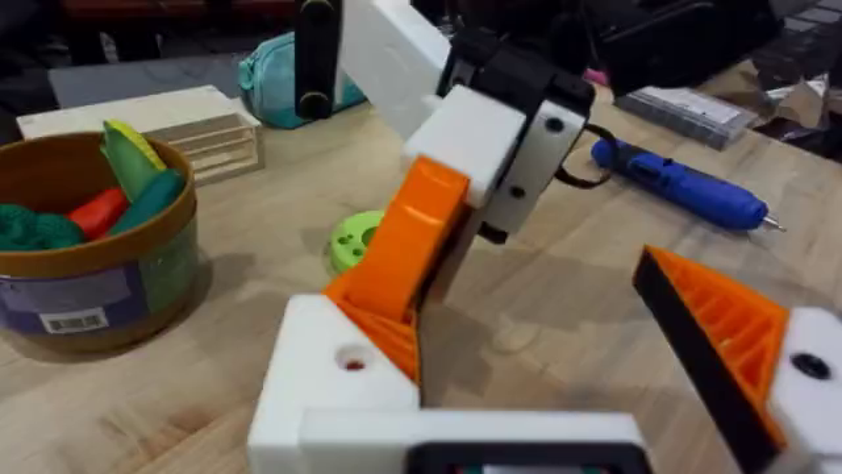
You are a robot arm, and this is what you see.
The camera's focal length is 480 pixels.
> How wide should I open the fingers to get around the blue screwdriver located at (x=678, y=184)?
4.5 centimeters wide.
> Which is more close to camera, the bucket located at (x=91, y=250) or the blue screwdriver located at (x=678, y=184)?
It's the bucket.
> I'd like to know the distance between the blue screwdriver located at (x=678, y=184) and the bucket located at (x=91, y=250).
Around 57.2 centimeters, point to point.
